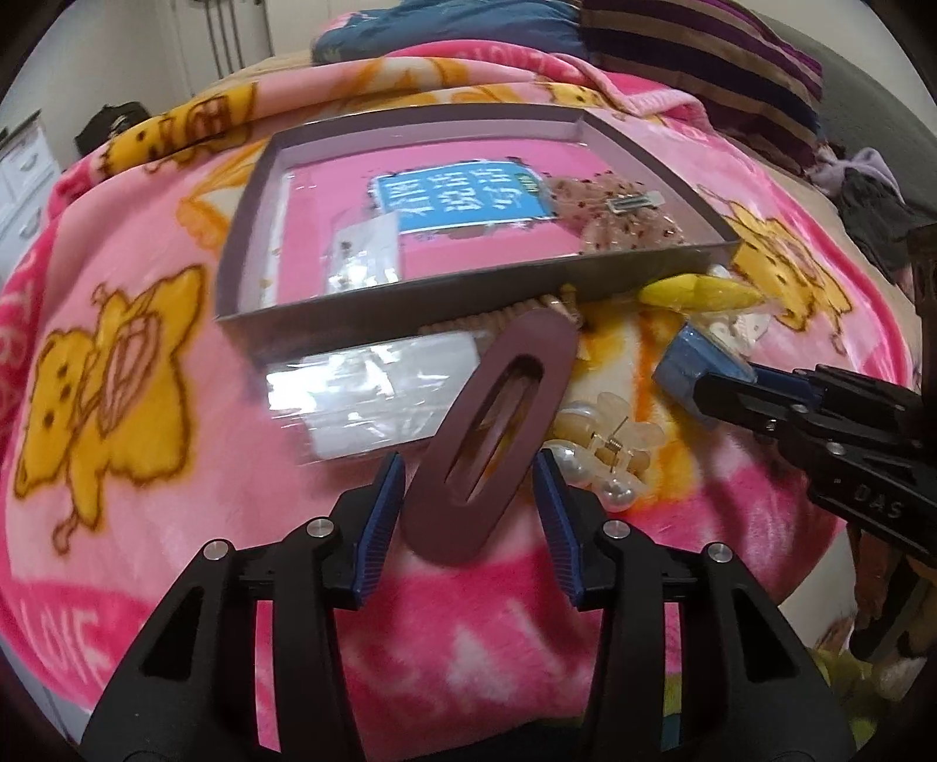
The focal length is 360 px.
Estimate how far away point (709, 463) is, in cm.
14.2
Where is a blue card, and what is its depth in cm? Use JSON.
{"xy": [460, 194], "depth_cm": 22.5}
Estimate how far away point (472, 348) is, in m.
0.14
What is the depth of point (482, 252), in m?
0.20
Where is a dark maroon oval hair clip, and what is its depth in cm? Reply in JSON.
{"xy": [447, 517], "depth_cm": 10.8}
